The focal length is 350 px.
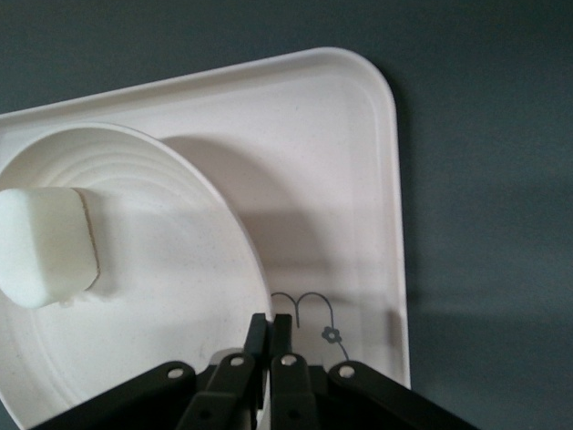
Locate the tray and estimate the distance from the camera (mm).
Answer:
[358, 179], 172 mm

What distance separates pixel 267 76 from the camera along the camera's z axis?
18.2 cm

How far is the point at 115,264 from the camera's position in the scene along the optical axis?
21.2 cm

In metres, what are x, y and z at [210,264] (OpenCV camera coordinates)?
(-0.041, 0.027, 0.193)

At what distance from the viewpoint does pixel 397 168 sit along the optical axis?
164 millimetres

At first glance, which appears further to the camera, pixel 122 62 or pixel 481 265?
pixel 122 62

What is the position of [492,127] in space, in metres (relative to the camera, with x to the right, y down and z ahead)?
(0.091, -0.039, 0.154)

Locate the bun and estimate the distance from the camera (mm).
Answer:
[44, 246], 178 mm

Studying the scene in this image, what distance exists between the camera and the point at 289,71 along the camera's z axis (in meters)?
0.178

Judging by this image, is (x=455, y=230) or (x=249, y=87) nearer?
(x=455, y=230)

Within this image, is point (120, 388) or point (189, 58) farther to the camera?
point (189, 58)

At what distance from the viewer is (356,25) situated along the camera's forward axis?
167 millimetres

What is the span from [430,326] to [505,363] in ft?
0.119

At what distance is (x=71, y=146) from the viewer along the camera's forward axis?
181 millimetres

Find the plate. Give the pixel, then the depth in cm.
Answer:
(166, 297), 20.5 cm

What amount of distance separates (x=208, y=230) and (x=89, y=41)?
141 millimetres

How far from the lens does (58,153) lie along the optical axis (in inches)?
7.29

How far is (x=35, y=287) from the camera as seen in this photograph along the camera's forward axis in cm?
17.6

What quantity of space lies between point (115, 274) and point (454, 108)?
20.6 centimetres

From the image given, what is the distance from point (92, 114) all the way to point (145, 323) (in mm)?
134
